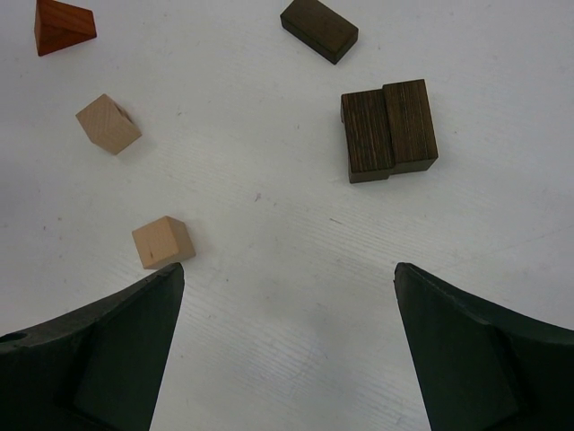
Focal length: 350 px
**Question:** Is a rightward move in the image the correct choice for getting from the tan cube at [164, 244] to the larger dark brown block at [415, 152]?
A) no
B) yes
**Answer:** B

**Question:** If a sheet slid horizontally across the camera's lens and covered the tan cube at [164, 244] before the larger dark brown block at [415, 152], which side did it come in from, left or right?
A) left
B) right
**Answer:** A

